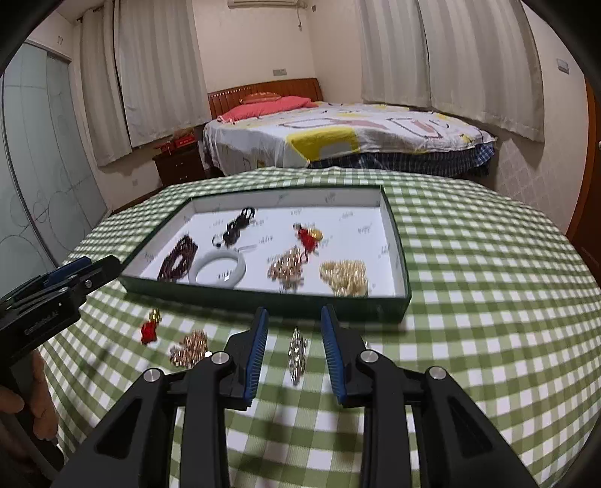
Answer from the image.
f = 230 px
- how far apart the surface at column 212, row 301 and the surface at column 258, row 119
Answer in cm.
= 184
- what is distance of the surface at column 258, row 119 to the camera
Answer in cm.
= 161
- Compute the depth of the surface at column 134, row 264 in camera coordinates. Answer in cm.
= 27
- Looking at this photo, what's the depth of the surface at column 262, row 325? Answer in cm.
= 11
